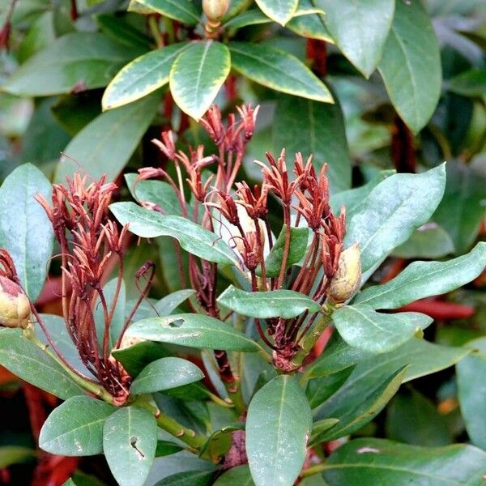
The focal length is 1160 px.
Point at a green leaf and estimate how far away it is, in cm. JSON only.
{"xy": [193, 333], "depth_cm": 48.5}
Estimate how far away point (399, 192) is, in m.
0.530
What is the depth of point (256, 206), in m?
0.485
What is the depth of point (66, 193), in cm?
50.4
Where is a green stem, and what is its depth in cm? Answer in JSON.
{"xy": [70, 373], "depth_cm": 51.7}
